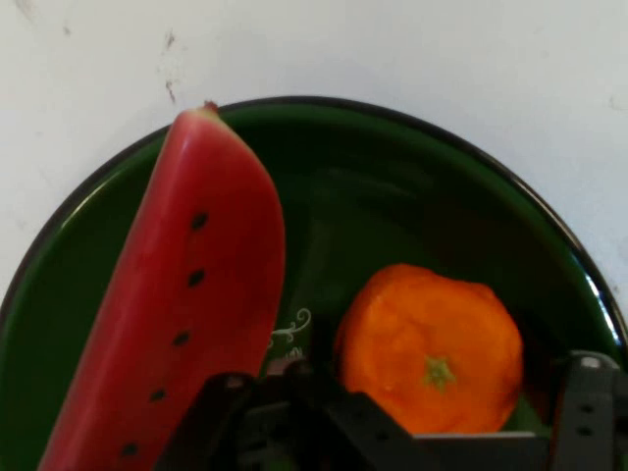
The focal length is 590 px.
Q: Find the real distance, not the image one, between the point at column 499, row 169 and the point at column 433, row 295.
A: 4.9cm
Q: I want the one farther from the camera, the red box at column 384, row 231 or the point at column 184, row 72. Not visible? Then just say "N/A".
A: N/A
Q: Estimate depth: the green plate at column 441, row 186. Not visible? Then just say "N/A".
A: 19.7cm
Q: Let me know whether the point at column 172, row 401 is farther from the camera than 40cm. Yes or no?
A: No
